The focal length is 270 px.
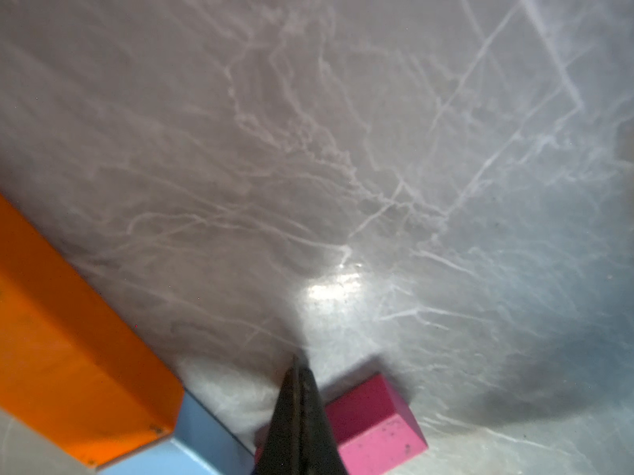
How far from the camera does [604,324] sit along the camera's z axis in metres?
0.114

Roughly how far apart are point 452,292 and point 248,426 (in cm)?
8.9

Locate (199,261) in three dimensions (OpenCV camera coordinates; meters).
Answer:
(-0.032, 0.006, 0.071)

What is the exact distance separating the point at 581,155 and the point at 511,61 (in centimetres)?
3.6

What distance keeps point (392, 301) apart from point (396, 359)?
0.085 feet

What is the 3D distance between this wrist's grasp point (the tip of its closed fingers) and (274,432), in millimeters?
29

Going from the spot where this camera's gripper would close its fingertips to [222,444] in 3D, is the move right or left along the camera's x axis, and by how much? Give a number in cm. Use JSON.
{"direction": "left", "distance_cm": 2.8}

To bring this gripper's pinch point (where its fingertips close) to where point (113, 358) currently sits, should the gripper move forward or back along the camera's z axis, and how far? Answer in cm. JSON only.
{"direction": "back", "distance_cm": 2.9}

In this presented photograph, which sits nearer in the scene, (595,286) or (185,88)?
(185,88)

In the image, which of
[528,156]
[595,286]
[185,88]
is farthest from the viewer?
[595,286]

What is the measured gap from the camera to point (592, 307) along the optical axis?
0.108m

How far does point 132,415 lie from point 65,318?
32 millimetres

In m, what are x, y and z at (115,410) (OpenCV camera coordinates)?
(-0.054, 0.044, 0.069)

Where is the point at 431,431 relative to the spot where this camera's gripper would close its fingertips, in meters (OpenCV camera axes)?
(0.057, 0.033, 0.029)

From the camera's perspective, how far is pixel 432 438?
12.8 centimetres

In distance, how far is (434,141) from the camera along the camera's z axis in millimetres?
70

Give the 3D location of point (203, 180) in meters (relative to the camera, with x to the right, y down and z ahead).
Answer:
(-0.028, -0.013, 0.063)

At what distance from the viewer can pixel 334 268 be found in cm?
8.0

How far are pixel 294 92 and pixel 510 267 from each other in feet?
0.282

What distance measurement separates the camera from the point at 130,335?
74 mm

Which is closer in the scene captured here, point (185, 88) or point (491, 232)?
point (185, 88)

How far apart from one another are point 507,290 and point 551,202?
0.030 metres

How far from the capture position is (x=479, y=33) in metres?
0.062

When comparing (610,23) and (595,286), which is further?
(595,286)

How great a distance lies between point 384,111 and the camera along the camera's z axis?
0.213 ft

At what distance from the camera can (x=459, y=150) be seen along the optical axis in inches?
2.86

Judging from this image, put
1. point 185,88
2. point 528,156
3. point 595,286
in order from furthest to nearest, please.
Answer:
1. point 595,286
2. point 528,156
3. point 185,88
